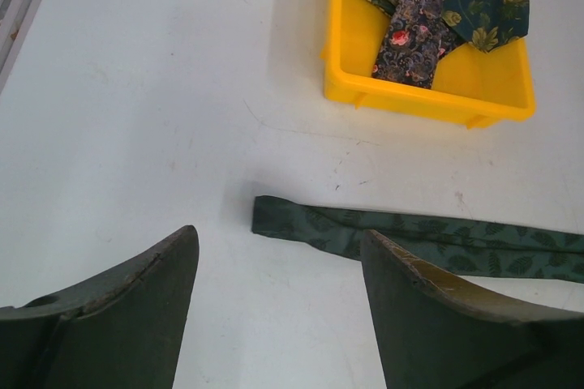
Compared with the jaws, is the yellow bin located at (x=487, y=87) on the left or the right? Tell me briefly.
=> Right, that's it.
I want to know how far the yellow bin is from the camera. Tell me briefly.
=> Roughly 44.2cm from the viewpoint.
